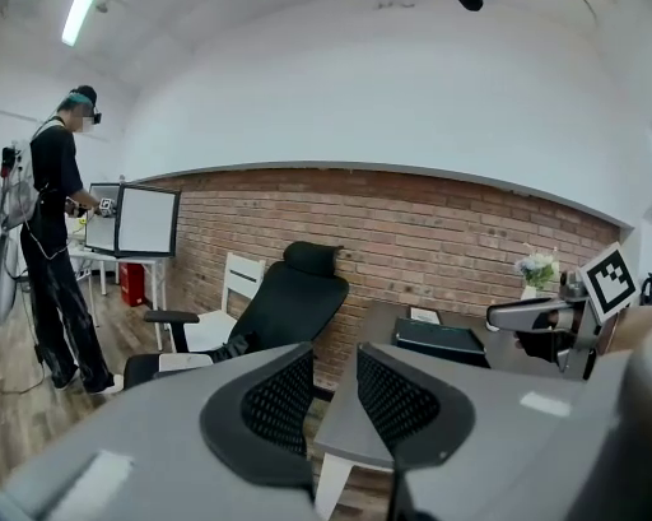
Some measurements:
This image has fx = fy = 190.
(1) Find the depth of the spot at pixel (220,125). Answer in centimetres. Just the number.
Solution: 108.1
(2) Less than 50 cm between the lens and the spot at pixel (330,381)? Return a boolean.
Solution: false
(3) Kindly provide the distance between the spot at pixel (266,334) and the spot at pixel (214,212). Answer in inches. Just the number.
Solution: 40.1
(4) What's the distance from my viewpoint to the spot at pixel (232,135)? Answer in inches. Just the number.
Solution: 41.3
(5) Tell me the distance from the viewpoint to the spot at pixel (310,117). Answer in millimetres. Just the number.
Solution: 876
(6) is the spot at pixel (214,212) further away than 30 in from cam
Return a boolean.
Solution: true
